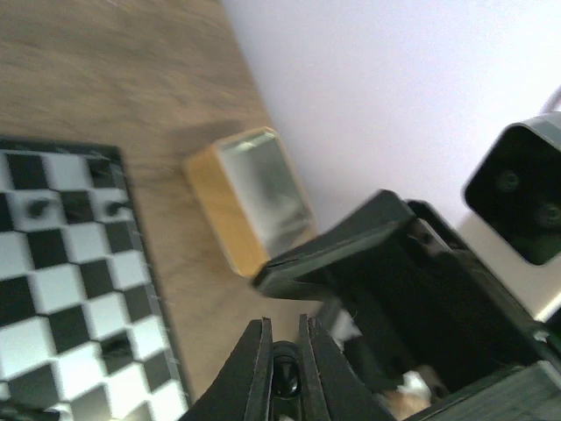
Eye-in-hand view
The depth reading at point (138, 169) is 385 millimetres.
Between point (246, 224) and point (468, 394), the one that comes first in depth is point (468, 394).
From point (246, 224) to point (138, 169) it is 142 millimetres.
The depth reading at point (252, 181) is 578 millimetres.
